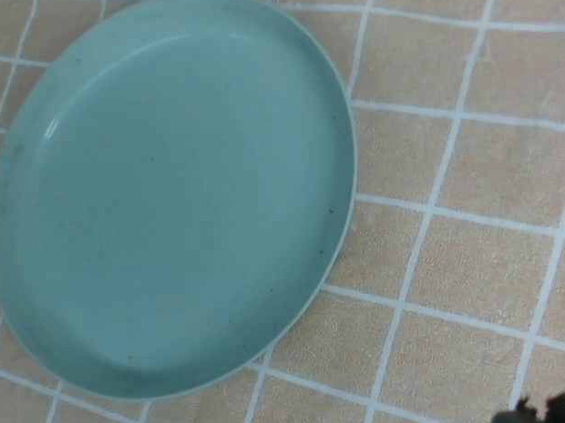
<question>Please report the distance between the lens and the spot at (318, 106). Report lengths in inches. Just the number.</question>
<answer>14.0</answer>
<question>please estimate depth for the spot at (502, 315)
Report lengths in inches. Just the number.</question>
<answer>12.2</answer>
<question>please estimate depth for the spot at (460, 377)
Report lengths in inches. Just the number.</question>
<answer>12.1</answer>
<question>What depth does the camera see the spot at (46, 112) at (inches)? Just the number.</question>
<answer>16.2</answer>
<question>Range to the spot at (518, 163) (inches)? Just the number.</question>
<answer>12.7</answer>
